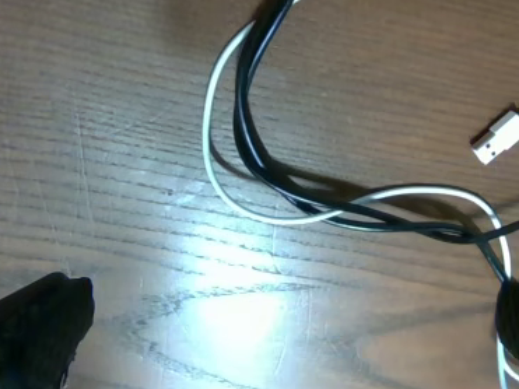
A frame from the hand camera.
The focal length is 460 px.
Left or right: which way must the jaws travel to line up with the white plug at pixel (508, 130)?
Relative to my fingers, the white plug at pixel (508, 130) is on my right.
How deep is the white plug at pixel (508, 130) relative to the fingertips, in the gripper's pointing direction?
The remaining forward travel before the fingers are even with the white plug at pixel (508, 130) is 125 mm.
